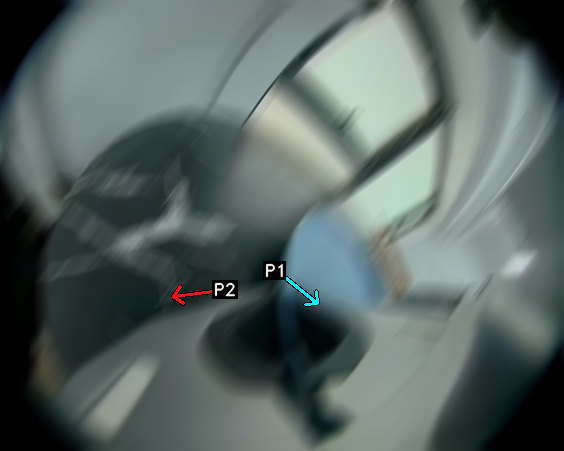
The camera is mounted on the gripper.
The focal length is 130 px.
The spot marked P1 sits 0.079m from the camera.
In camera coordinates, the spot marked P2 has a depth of 0.063m.
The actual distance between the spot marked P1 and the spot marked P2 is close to 0.093m.
